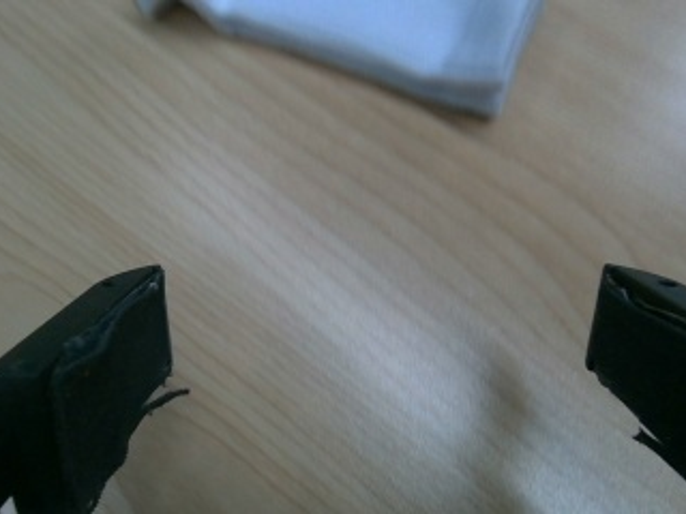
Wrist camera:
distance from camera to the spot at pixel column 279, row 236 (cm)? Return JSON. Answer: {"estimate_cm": 13.8}
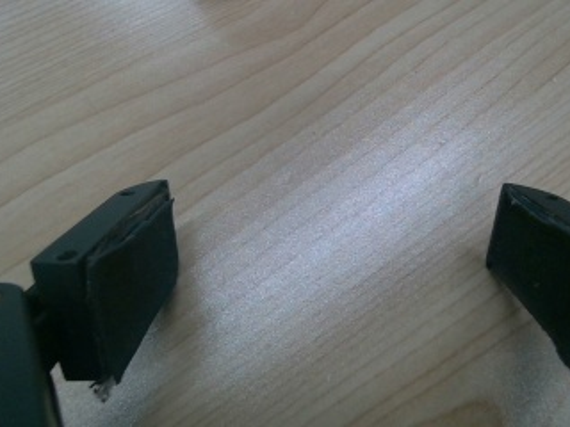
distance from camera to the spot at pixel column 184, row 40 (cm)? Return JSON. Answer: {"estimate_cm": 13.7}
